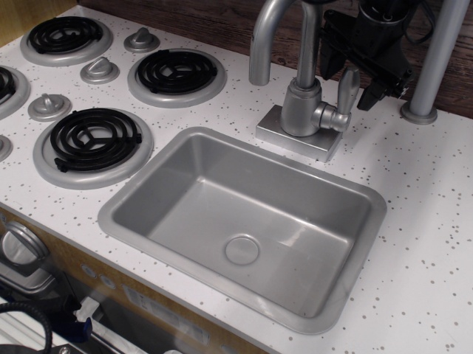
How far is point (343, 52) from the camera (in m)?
0.43
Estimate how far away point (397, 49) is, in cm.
39.9
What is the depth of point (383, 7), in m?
0.35
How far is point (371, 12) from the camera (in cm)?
35.6
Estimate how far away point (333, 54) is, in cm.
43.1
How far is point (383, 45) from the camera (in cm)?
38.8
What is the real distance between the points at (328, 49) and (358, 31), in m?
0.04
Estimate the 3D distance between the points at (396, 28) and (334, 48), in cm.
6.0
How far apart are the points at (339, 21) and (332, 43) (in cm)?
2.1
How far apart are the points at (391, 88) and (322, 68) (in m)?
0.08
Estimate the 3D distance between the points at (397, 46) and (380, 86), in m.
0.04
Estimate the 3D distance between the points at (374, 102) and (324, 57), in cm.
6.6
